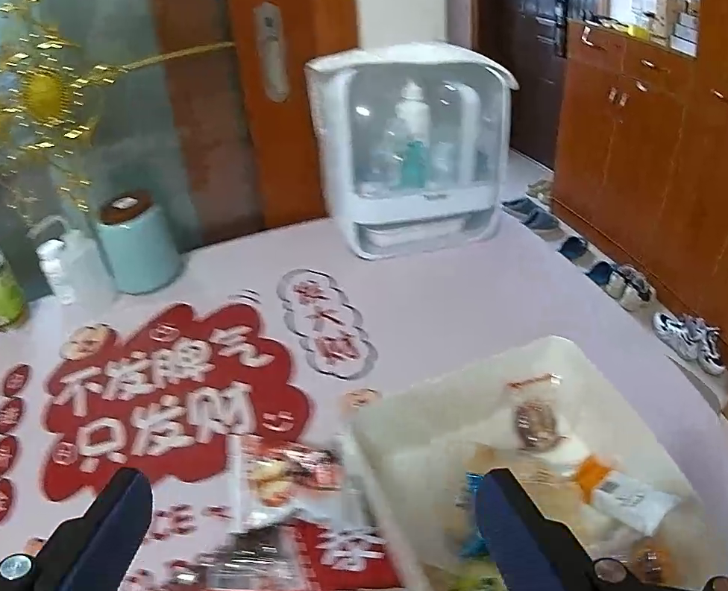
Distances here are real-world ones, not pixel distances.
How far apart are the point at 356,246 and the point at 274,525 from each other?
411 mm

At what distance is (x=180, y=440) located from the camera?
0.431 meters

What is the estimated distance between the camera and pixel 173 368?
51.4cm

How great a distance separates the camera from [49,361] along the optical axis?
524 mm

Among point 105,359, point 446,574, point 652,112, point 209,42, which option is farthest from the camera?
point 652,112

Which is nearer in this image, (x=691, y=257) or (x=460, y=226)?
(x=460, y=226)

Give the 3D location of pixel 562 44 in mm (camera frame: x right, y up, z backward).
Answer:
(1252, 1571, -2341)

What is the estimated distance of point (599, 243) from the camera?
203.3 cm

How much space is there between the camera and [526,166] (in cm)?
284.5

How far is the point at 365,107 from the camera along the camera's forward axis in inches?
22.02

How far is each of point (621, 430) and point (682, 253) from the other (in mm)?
1655

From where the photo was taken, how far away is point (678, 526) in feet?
0.954

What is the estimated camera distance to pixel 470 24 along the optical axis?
2723mm

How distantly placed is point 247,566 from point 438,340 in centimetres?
33.3

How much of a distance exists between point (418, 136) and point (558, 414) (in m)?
0.402

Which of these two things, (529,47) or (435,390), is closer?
(435,390)

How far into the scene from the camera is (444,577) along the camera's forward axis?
0.312m

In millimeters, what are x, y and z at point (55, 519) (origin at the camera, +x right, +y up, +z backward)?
(-308, -220, -344)

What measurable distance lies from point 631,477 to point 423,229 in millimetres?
440

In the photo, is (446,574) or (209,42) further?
(209,42)

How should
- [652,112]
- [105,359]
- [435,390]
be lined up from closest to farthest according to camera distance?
[435,390], [105,359], [652,112]

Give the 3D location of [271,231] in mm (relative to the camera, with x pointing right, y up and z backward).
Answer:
(-155, 110, -762)

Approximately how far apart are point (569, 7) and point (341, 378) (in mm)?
2758
